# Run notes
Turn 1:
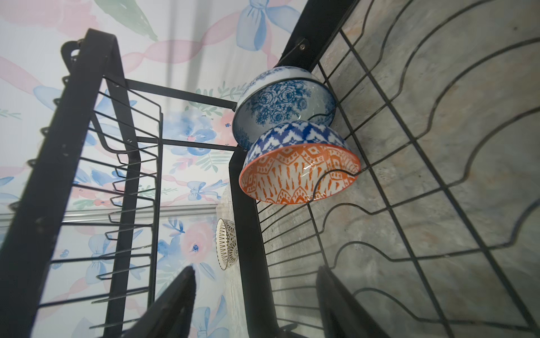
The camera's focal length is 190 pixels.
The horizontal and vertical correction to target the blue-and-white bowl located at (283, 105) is 4.1cm right and 4.5cm up.
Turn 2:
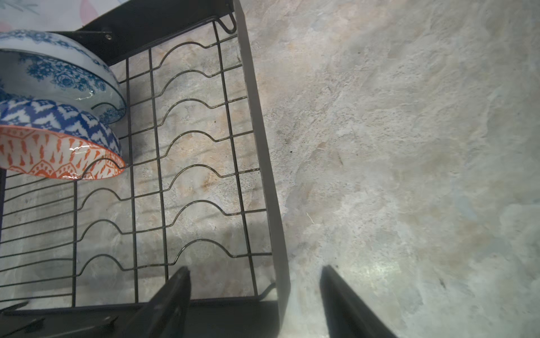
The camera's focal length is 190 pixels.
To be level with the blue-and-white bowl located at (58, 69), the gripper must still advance 14.4cm.
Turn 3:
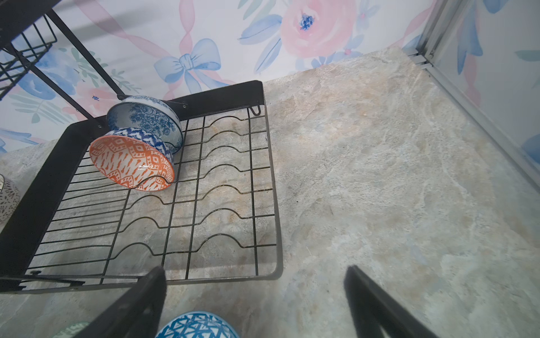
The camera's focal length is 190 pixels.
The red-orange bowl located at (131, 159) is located 30.9cm from the end effector's fingertips.
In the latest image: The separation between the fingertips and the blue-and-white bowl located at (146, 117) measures 36.3cm.
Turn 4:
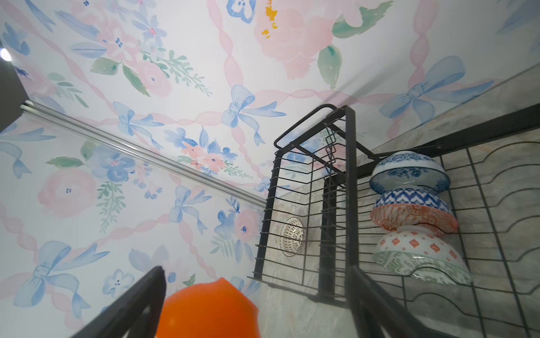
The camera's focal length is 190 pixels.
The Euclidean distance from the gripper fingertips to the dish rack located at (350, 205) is 18.2cm.
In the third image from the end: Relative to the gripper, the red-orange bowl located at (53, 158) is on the left.
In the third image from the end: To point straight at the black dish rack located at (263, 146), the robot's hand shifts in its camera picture up.
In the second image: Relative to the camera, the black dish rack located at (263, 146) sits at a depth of 20.5cm.
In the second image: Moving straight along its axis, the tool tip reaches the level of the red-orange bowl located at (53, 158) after 15.2cm.
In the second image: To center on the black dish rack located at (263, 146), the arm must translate right.
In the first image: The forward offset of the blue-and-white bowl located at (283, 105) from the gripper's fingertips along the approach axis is 20.5cm.
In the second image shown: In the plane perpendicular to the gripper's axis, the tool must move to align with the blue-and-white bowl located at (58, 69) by 18.8cm left and 8.7cm up.
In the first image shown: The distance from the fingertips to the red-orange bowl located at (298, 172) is 16.4cm.
